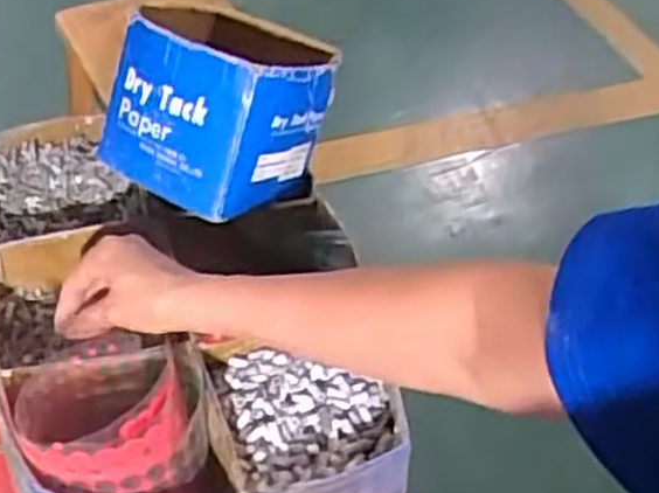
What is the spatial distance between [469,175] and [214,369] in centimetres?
109.5

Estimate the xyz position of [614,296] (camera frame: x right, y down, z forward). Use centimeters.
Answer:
(11.1, 2.0, 37.8)

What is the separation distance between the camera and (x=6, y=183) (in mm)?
739

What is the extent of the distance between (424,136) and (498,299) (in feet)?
4.208

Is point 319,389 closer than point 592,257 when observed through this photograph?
No

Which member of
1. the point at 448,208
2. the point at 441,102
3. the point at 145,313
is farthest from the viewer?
the point at 441,102

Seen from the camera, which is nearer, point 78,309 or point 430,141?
point 78,309

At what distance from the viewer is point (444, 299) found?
471 millimetres

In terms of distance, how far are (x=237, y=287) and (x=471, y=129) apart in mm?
1255

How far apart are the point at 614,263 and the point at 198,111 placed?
1.132ft

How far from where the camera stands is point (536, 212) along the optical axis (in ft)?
5.310

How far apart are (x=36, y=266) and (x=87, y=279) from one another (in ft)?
0.265

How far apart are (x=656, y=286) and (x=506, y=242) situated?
1.240m

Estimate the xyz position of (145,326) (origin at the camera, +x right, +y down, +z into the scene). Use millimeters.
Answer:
(-121, 53, 603)

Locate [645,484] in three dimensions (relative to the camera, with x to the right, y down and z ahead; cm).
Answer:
(13.1, 10.0, 40.0)

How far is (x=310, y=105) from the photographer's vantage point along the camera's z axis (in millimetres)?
685

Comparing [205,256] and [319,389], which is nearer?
[319,389]

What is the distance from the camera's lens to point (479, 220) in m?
1.586

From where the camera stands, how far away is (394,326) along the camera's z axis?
1.637 ft

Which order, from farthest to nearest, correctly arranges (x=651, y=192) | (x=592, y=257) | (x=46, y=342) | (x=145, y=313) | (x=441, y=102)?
(x=441, y=102) → (x=651, y=192) → (x=46, y=342) → (x=145, y=313) → (x=592, y=257)

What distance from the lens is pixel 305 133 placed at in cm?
70.0

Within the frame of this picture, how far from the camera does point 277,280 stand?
0.559 metres

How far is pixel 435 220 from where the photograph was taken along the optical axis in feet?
5.135
